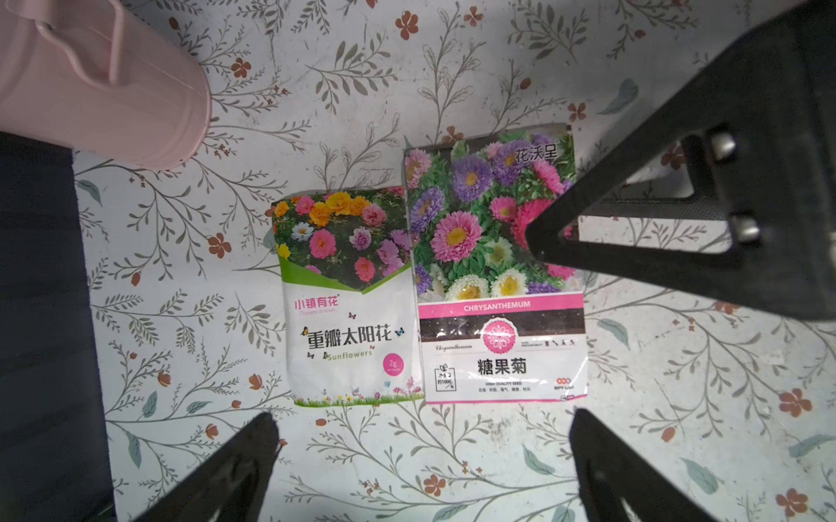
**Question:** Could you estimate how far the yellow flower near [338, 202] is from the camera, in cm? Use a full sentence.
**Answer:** From the lens, the yellow flower near [338, 202] is about 21.1 cm away.

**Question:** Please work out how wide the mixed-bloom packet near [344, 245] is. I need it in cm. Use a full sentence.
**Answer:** The width across the mixed-bloom packet near [344, 245] works out to 9.9 cm.

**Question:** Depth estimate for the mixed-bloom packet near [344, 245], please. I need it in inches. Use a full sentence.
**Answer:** The range from the camera to the mixed-bloom packet near [344, 245] is 8.4 in.

